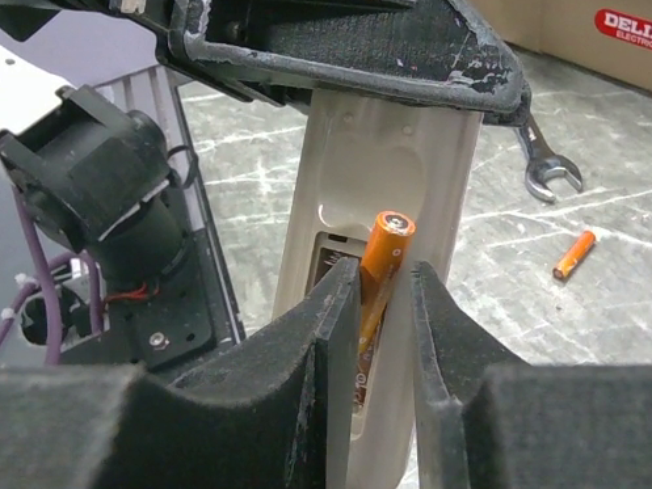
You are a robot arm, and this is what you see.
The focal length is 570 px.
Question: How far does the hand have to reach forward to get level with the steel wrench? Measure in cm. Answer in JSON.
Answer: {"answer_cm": 23.9}

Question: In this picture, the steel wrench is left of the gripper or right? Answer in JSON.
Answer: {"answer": "right"}

